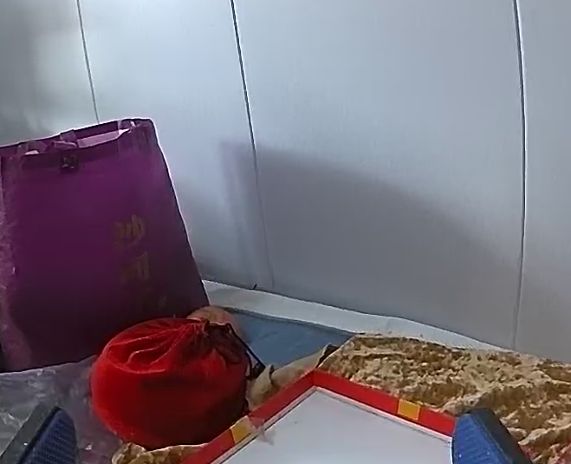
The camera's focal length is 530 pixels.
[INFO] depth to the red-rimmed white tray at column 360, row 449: 19.7 in
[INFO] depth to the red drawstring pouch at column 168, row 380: 20.4 in
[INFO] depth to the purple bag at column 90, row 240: 22.9 in
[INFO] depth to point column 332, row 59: 25.8 in
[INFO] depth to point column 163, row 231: 26.2 in
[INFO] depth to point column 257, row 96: 29.3 in
